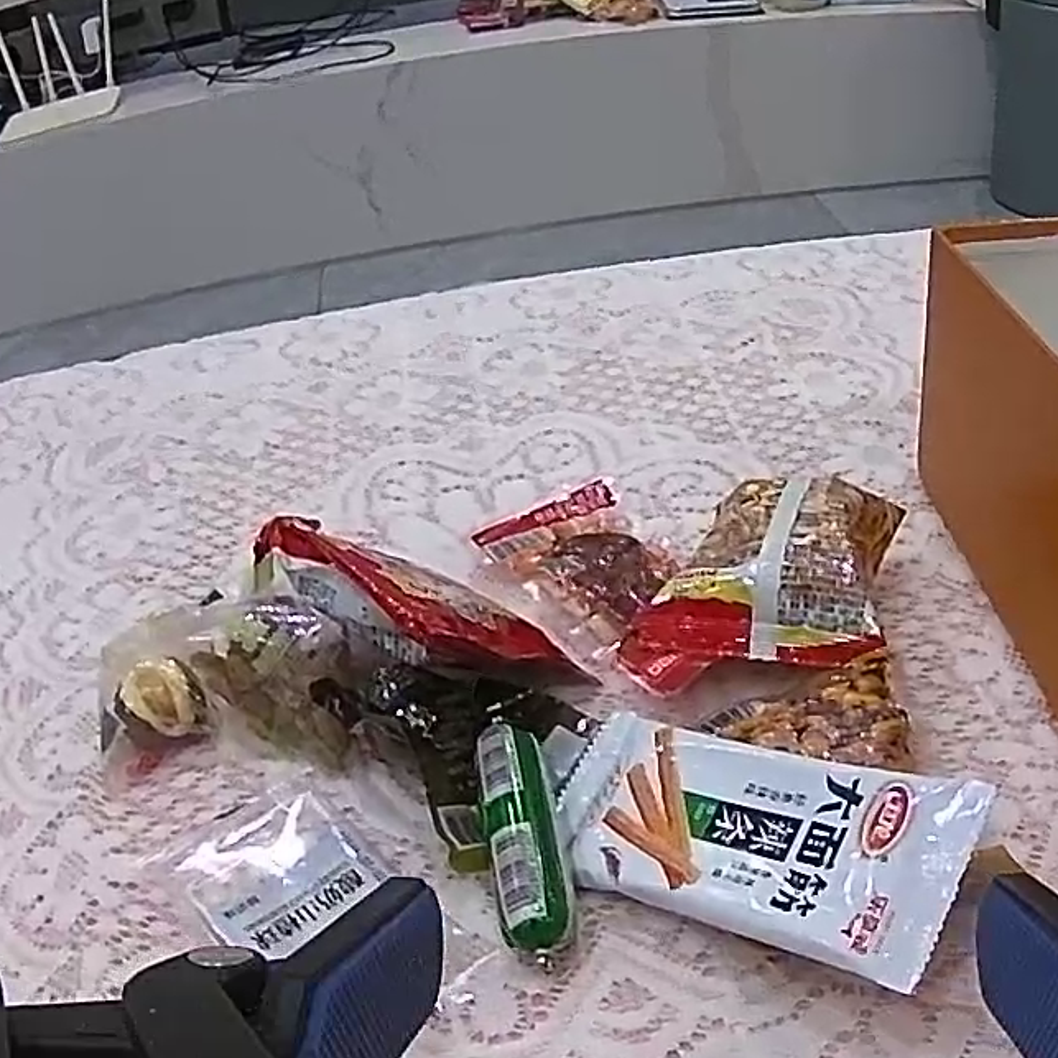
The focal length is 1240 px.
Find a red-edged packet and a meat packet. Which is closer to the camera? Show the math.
Red-edged packet: pixel (387, 603), depth ≈ 38.7 cm
Meat packet: pixel (835, 863), depth ≈ 33.3 cm
Compare the depths: 33.3 < 38.7
Closer to the camera: meat packet
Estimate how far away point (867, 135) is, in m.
1.86
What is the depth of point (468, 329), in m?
0.67
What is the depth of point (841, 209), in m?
1.85
